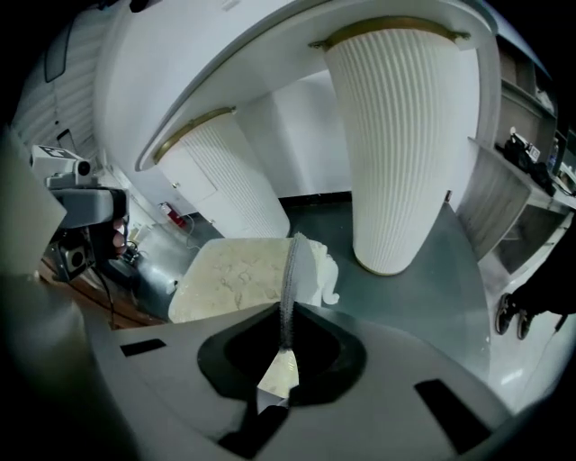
1. How far does point x=183, y=266 lie from the point of view of this shot?
Approximately 44.3 in
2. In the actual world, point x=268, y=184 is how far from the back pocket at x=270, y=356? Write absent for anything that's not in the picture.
absent
3. What's the range from the camera to point x=370, y=132?
Approximately 8.1 in
